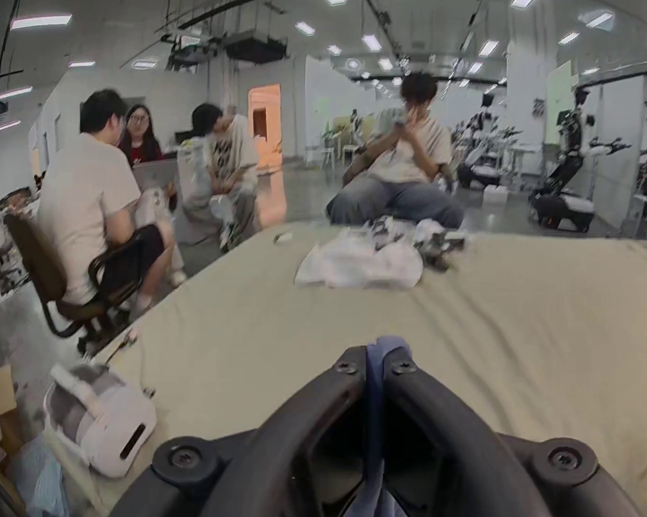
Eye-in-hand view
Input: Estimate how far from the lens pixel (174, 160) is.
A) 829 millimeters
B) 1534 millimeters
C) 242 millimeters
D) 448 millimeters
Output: B
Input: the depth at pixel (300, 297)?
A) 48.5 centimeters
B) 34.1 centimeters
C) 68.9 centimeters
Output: C
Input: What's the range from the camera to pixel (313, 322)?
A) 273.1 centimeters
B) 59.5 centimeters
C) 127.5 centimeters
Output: B
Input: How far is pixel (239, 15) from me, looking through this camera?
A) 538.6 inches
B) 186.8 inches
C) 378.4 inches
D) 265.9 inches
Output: B
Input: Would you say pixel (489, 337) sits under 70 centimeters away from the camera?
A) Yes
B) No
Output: A
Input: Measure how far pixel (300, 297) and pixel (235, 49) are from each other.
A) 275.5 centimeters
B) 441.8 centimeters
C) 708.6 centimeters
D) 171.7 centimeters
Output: C
